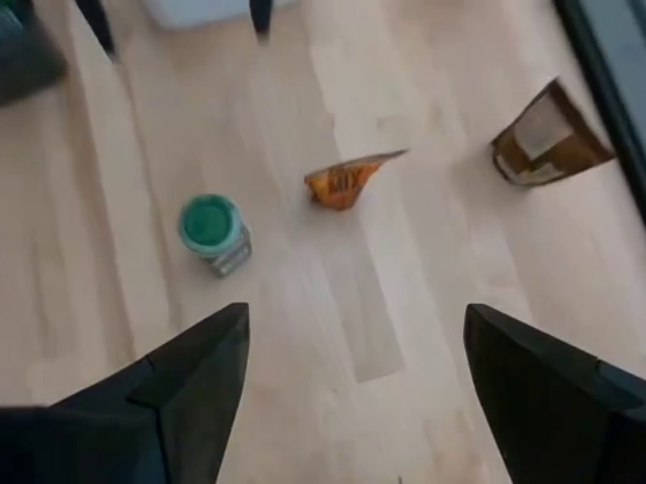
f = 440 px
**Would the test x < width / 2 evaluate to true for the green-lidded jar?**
Yes

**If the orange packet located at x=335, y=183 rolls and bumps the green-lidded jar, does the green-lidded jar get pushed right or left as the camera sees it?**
Left

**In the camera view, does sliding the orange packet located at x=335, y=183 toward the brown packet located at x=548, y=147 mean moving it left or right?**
Right

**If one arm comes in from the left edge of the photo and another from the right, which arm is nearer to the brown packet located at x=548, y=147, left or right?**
Right

